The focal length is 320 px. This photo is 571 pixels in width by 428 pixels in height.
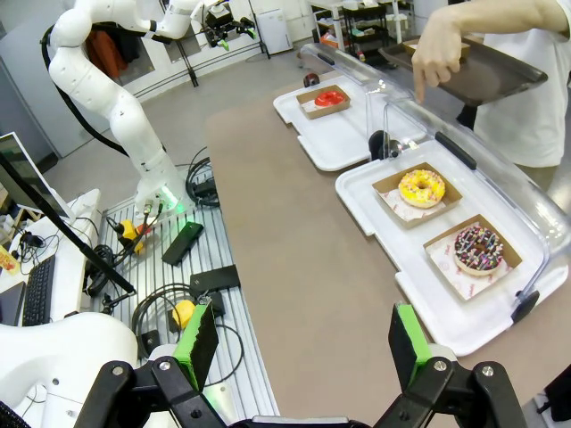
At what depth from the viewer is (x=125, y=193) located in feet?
8.562

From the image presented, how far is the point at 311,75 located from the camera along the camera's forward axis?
3.323ft

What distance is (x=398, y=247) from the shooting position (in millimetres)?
571

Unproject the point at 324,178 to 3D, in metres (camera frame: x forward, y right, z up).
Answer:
(0.751, 0.090, 0.098)

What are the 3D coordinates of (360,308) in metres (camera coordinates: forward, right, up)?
(0.520, 0.126, -0.148)

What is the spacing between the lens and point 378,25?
278.1cm

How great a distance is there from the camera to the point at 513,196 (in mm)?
357

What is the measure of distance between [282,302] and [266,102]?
0.774 metres

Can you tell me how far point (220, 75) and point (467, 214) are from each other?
3.935 meters

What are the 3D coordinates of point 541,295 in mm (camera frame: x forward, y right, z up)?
(408, 424, -124)

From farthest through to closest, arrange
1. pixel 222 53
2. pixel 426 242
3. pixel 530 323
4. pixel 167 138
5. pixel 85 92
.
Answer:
pixel 222 53, pixel 167 138, pixel 85 92, pixel 426 242, pixel 530 323

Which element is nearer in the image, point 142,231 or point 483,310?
point 483,310

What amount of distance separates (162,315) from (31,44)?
409.1 cm

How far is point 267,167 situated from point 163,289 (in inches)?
17.23

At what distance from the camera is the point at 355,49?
282.6 centimetres

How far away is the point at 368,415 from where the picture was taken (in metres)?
0.402

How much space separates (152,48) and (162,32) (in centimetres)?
333.6

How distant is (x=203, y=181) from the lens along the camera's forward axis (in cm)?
108.8

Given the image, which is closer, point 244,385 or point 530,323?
point 530,323

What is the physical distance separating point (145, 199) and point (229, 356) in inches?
23.61

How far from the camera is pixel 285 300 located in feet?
1.865

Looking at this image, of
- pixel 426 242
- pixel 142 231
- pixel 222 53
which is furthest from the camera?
pixel 222 53

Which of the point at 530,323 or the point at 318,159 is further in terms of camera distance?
the point at 318,159
